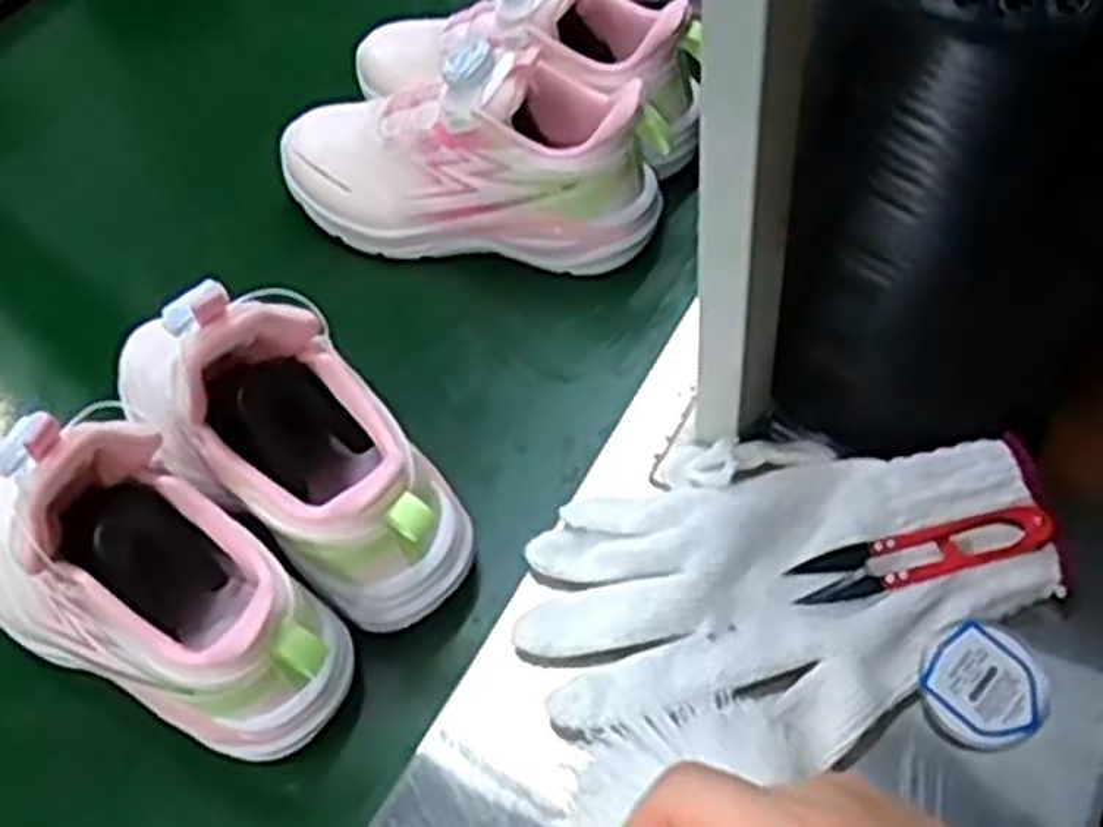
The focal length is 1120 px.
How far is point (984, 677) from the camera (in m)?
0.43
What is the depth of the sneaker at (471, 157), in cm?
60.7
